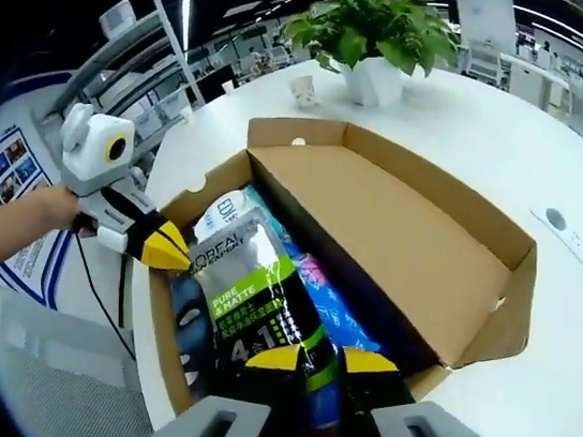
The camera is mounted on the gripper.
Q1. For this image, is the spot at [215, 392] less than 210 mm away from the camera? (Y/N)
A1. Y

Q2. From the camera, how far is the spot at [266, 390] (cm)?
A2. 6 cm

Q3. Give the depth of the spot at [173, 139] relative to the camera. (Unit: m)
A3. 0.92 m

